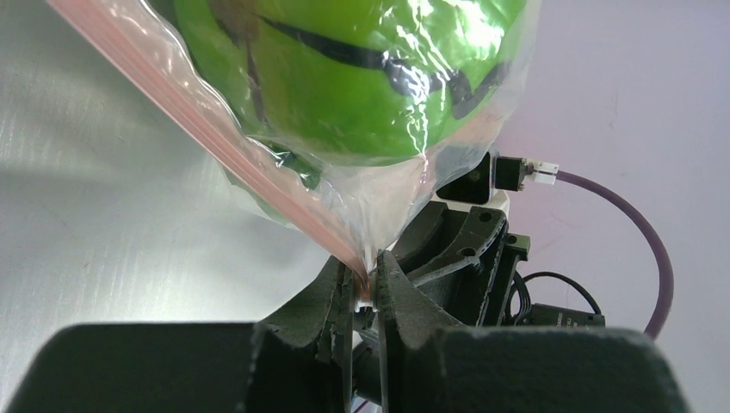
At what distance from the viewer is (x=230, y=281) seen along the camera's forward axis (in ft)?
0.691

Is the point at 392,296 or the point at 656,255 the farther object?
the point at 656,255

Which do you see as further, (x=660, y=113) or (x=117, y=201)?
(x=660, y=113)

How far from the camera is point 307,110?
3.44 inches

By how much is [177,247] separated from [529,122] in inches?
23.35

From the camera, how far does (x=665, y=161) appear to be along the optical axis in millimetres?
556

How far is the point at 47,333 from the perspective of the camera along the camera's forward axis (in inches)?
4.82

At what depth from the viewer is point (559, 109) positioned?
592 mm

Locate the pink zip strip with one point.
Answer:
(215, 146)

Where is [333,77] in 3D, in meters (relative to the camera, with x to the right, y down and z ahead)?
(-0.005, -0.031, 0.081)

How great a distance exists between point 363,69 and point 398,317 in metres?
0.053

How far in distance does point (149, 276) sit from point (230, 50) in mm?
110

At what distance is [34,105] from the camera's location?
0.334 ft

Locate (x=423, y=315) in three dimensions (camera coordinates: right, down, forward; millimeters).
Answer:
(14, 21, 81)

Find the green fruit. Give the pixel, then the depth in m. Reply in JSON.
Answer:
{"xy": [361, 69], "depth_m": 0.080}

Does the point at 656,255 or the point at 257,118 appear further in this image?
the point at 656,255

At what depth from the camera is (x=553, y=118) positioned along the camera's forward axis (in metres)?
0.596

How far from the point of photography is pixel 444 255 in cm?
21.0
